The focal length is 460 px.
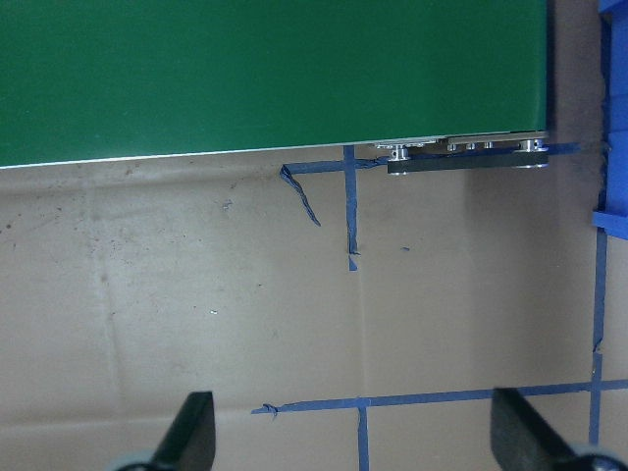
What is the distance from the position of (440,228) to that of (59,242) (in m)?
0.366

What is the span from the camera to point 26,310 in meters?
0.451

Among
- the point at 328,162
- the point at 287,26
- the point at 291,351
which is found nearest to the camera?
the point at 287,26

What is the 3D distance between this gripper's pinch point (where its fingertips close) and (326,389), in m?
0.318

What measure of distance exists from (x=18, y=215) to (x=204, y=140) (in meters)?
0.222

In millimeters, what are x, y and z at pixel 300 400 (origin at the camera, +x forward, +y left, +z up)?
(464, 16, -168)

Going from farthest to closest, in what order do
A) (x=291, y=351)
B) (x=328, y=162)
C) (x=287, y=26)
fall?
1. (x=291, y=351)
2. (x=328, y=162)
3. (x=287, y=26)

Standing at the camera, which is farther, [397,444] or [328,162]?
[397,444]

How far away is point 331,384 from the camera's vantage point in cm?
46.1

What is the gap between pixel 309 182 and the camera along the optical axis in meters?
0.429

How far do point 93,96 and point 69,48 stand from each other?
0.130 feet

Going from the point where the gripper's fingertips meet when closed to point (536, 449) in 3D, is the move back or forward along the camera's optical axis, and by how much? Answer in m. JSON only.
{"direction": "back", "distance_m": 0.046}

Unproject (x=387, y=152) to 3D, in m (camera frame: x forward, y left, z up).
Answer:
(0.424, -0.066, 0.077)

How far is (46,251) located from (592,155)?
526mm

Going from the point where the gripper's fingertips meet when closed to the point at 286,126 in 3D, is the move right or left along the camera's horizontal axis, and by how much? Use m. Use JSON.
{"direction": "left", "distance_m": 0.035}

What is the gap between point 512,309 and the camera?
44.8cm

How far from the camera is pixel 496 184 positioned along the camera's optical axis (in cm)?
42.9

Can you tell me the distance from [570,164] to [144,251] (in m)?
0.411

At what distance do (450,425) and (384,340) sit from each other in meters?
0.115

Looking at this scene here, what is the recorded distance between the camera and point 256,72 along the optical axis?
348mm

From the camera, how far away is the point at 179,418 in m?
0.127

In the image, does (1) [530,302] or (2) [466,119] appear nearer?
(2) [466,119]

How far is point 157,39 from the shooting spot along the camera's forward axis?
0.345m

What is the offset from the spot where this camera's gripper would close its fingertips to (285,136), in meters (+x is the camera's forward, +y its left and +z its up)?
(0.193, 0.036, 0.134)

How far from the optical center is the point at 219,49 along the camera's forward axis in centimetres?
34.6

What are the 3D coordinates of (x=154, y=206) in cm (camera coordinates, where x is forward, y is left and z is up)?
(43.3, 15.3, 2.8)

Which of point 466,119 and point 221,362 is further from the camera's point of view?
point 221,362
